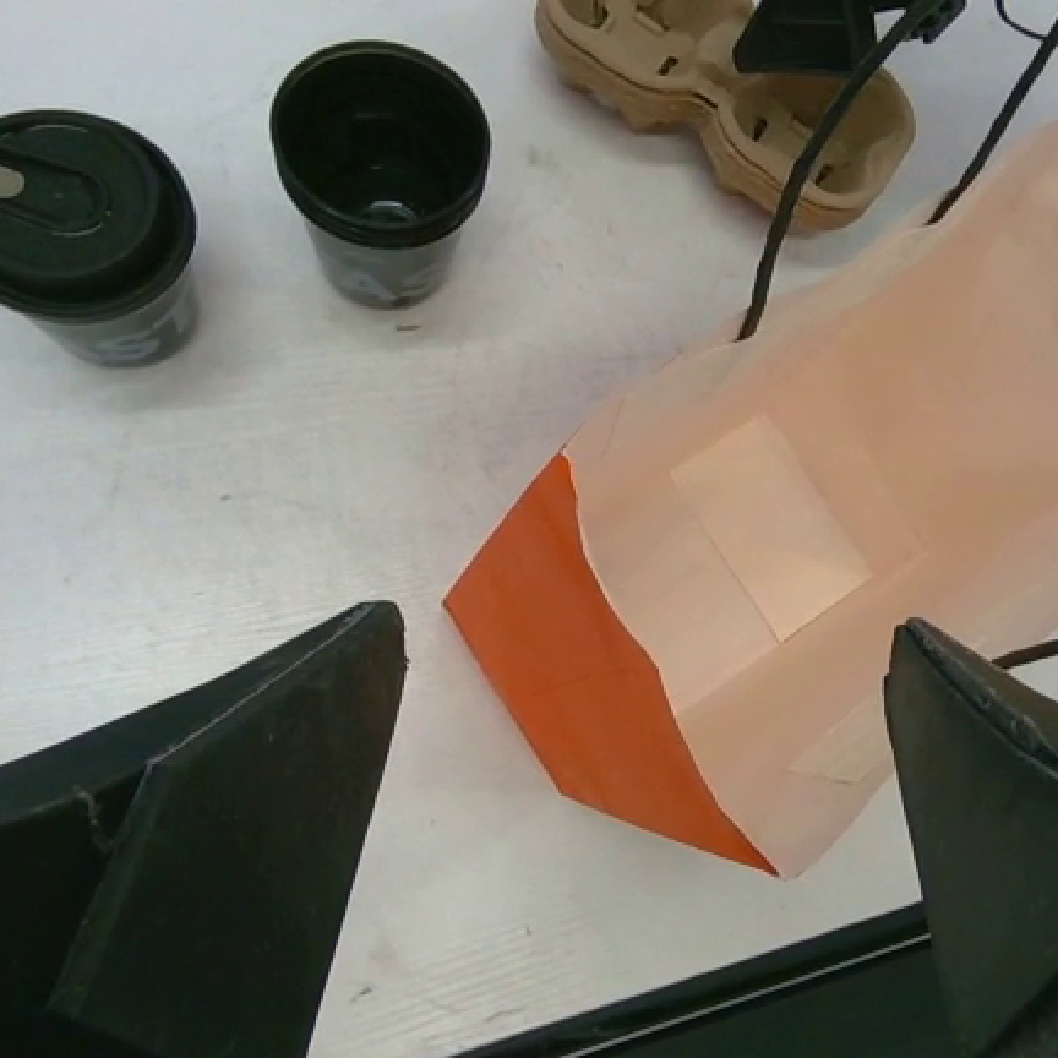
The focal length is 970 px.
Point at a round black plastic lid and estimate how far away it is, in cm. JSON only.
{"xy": [60, 214], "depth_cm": 36.3}
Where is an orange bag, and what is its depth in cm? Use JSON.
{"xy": [941, 437], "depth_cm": 41.4}
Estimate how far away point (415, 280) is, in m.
0.456
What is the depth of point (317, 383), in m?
0.478
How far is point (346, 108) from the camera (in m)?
0.425
